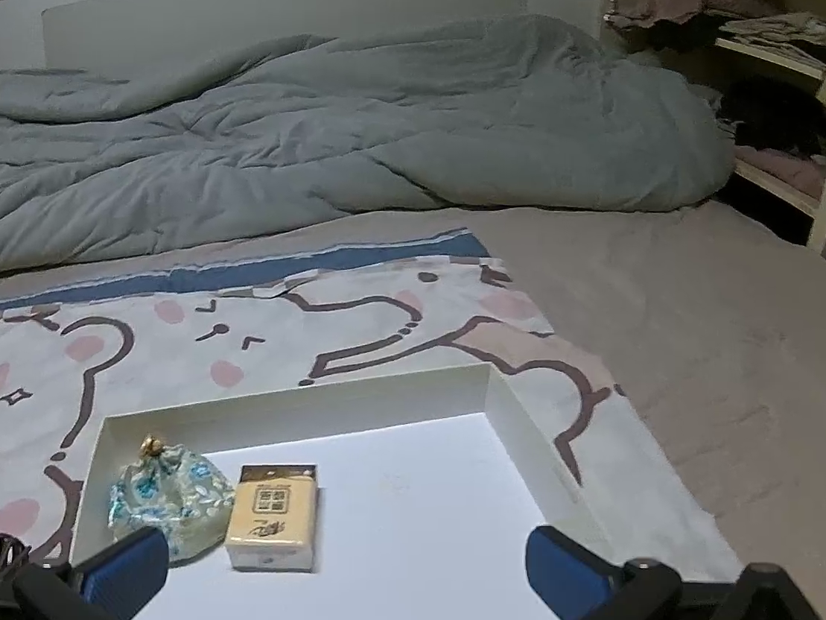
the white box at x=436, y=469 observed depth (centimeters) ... 42.0
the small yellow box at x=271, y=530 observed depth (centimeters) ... 34.2
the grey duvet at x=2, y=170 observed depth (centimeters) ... 72.4
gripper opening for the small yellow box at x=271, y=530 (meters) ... 0.055
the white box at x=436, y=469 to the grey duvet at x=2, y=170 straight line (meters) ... 0.827
